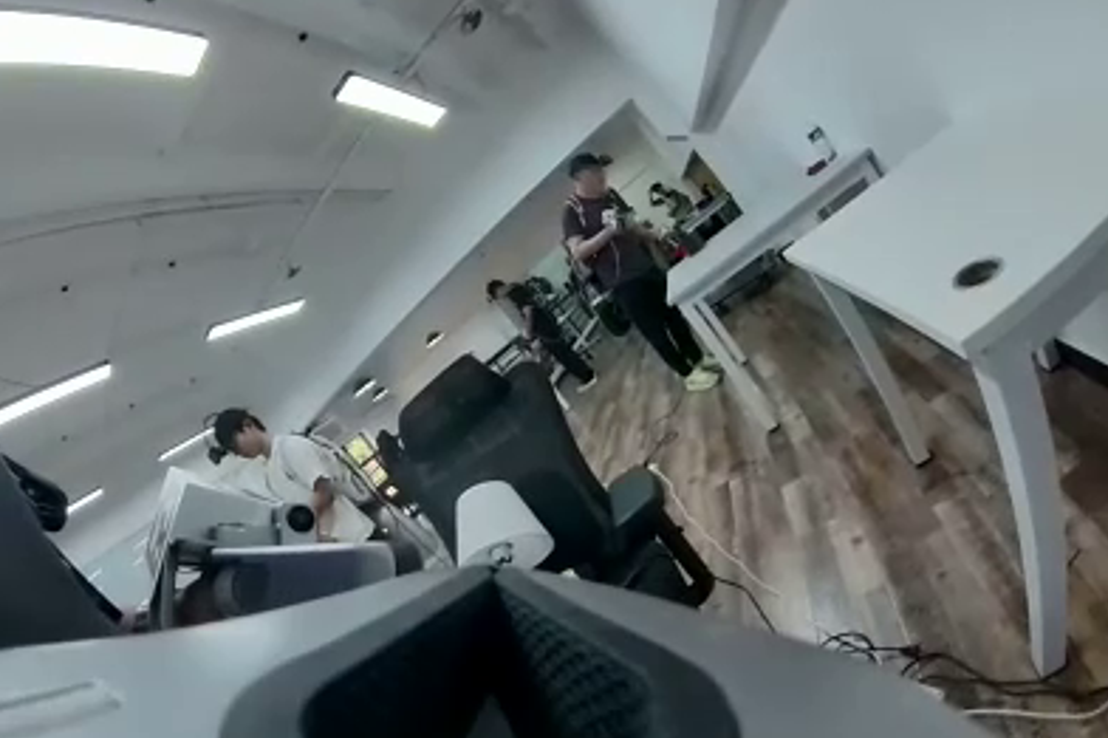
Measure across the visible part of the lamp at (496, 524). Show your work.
Actual span ≈ 18.0 cm
Edges: (456, 524), (541, 524)
Apparent span = 541 - 456 = 85 px
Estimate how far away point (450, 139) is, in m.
4.355
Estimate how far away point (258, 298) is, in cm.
498.1
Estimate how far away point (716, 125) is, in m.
2.972
